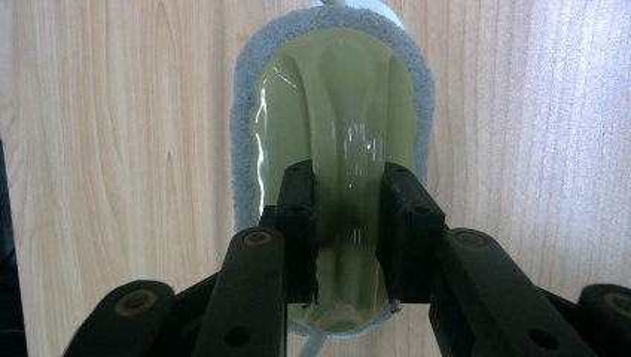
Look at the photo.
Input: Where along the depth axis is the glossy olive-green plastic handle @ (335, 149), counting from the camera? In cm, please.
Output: Depth: 9.4 centimeters.
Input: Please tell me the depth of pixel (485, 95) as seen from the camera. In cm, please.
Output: Pixel (485, 95) sits about 15.3 centimeters away.
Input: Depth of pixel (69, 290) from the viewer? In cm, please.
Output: Roughly 28.1 centimeters from the viewpoint.
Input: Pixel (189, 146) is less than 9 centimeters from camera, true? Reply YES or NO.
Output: NO
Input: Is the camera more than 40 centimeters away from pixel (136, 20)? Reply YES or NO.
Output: NO
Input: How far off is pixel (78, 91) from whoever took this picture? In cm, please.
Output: Close to 24.1 centimeters.
